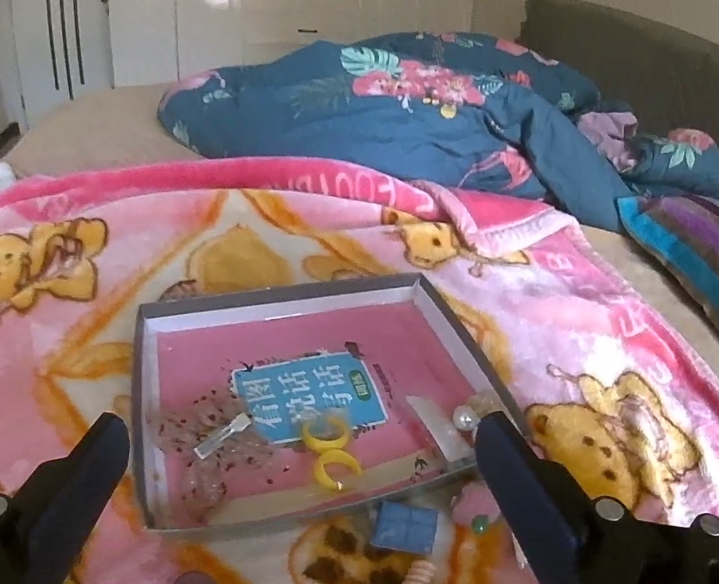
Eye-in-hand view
The distance from the camera to the point at <417, 236> comes out to 57.8 centimetres.
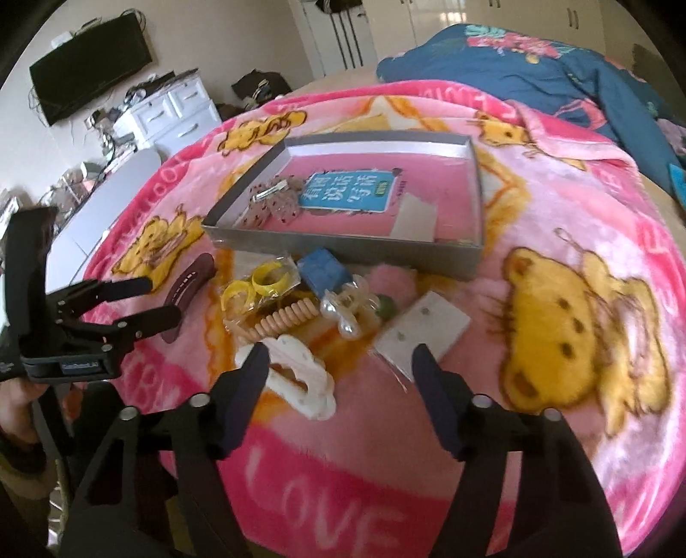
The distance from the camera to the point at <317, 55> comes out to 238.2 centimetres.
